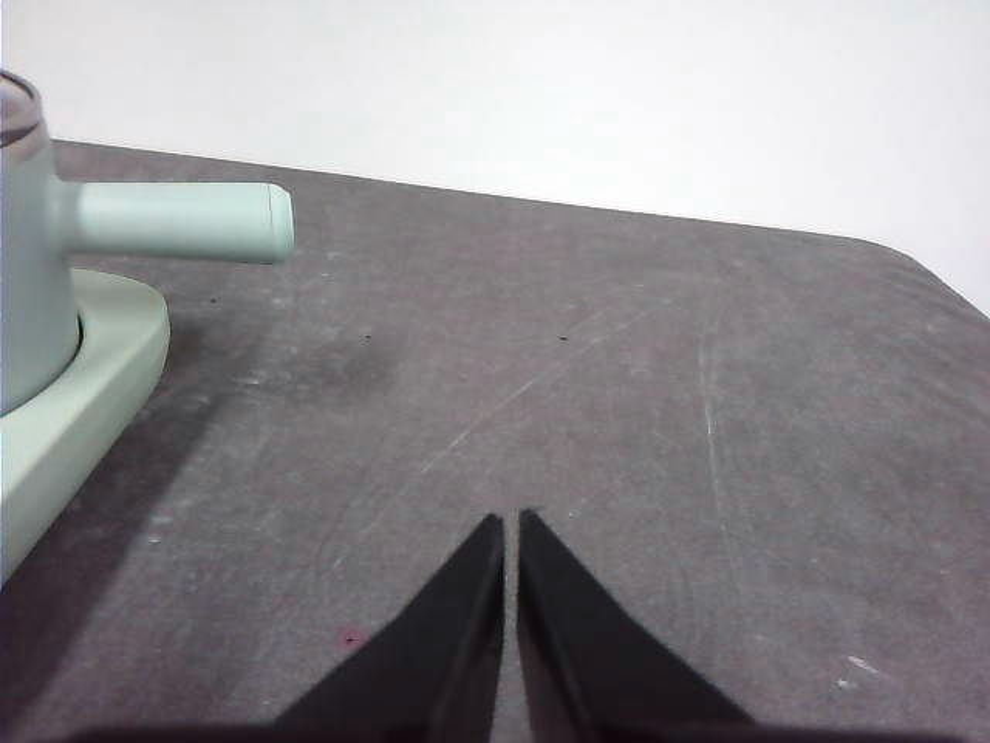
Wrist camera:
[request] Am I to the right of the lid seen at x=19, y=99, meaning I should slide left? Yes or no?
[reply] Yes.
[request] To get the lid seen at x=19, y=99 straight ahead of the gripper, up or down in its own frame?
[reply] up
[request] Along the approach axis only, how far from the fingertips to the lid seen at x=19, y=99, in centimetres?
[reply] 16.2
